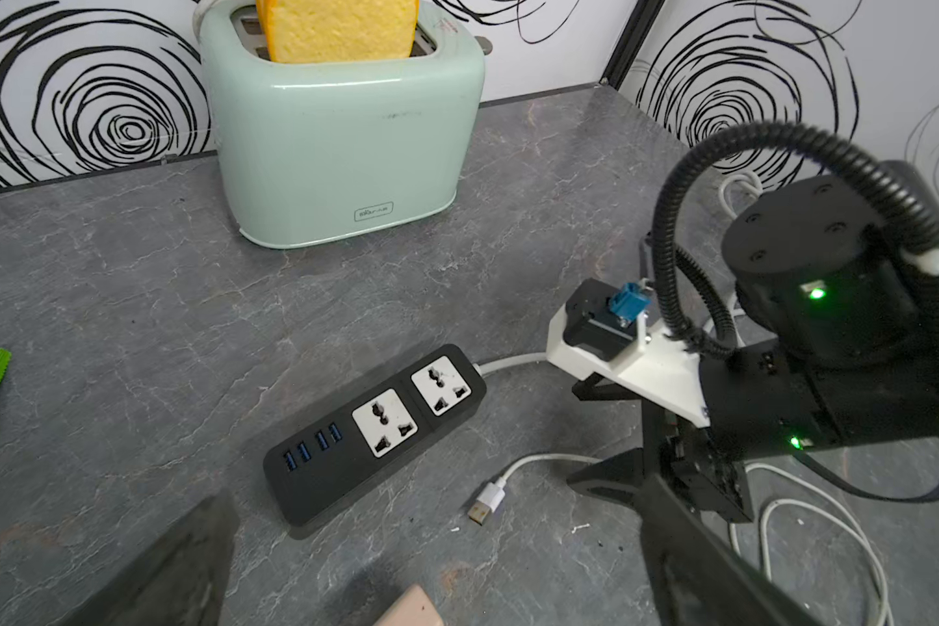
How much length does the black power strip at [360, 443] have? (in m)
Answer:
It's 0.155 meters long.
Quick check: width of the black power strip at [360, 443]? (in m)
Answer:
Close to 0.052 meters.
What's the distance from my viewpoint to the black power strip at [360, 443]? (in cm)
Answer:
28.5 centimeters.
